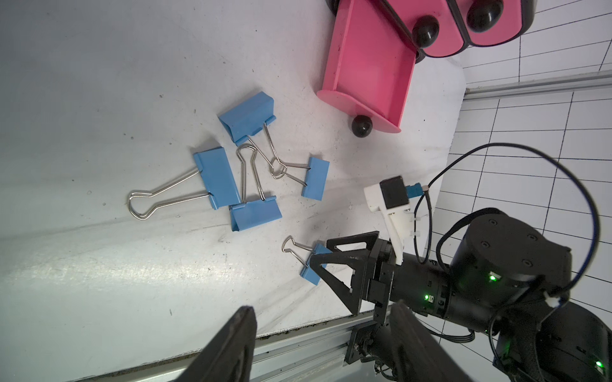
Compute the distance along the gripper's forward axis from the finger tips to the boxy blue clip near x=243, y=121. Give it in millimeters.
144 millimeters forward.
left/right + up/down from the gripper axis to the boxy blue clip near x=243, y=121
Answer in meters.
Move the gripper 0.066 meters left and 0.052 meters up.
